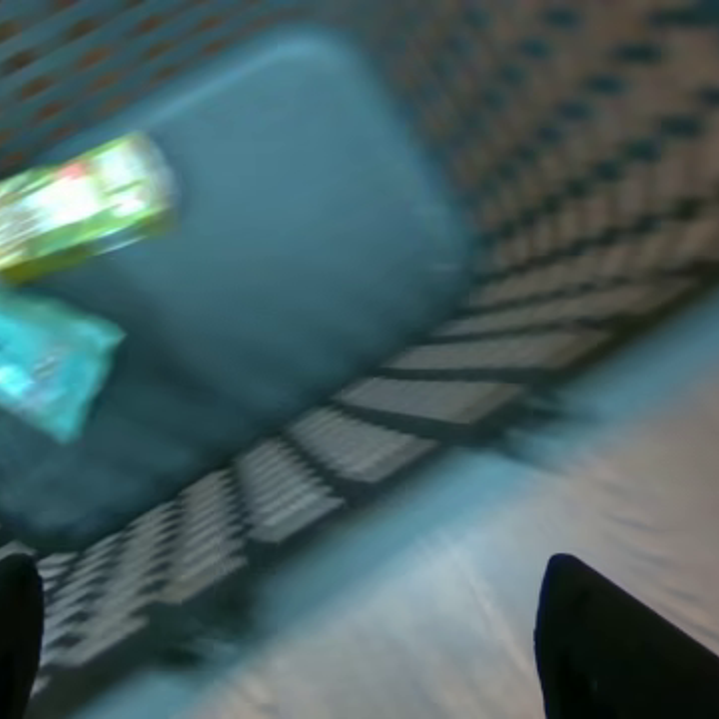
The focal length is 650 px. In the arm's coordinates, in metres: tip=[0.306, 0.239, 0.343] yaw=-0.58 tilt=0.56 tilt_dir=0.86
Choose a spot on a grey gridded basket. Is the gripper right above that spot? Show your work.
Grey gridded basket: at (524, 192)
Going straight down, the gripper lands at: (239, 475)
Gap right in the picture ~ 0.155 m
Gap up in the picture ~ 0.155 m
Picture right, in the arm's axes = (cos(yaw), sin(yaw)) = (cos(-0.58), sin(-0.58)) = (0.836, -0.548)
Picture up, in the arm's axes = (-sin(yaw), cos(yaw)) = (0.548, 0.836)
Move = gap right * picture right + gap up * picture up = 0.155 * (0.836, -0.548) + 0.155 * (0.548, 0.836) = (0.215, 0.045) m
Target = tip + move = (0.306, 0.239) + (0.215, 0.045) = (0.521, 0.284) m
Length of the move = sqrt(0.215**2 + 0.045**2) = 0.220 m
Lined up (within 0.02 m)? 0.220 >= 0.02, so no
